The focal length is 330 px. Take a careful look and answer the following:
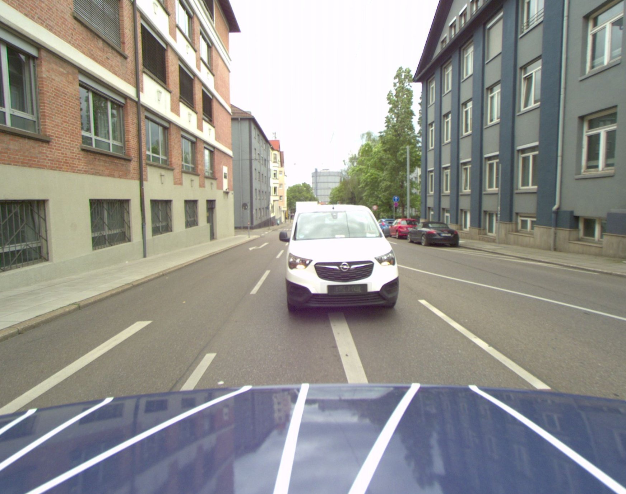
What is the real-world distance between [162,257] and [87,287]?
5870 millimetres

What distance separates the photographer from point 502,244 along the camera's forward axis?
688 inches

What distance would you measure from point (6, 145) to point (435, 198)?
1008 inches

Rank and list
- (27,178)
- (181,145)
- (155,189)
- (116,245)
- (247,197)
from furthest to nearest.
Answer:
(247,197), (181,145), (155,189), (116,245), (27,178)

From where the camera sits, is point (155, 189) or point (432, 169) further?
point (432, 169)

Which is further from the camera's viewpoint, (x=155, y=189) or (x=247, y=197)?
(x=247, y=197)

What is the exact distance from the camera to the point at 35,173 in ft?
24.9

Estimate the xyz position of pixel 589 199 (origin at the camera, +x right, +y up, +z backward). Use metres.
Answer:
(10.22, 1.80, -12.27)

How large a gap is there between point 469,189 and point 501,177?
452 cm

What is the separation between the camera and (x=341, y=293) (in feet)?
15.8

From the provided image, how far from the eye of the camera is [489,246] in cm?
1717

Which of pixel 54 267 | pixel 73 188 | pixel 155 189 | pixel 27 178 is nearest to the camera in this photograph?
pixel 27 178

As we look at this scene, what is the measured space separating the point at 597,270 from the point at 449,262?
13.2ft

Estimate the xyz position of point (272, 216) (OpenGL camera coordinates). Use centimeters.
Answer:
(-771, 585, -6083)

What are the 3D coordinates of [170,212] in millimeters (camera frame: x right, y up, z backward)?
(-6951, 1729, -15603)

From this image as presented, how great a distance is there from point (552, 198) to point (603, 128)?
3.35m

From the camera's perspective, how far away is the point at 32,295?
7221 millimetres

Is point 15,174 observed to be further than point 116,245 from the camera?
No

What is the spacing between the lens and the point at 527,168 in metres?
16.5

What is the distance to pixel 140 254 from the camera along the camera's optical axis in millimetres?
12528

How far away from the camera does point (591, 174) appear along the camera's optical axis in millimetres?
12358

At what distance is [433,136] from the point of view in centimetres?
2760

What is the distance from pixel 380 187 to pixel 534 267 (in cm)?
3741
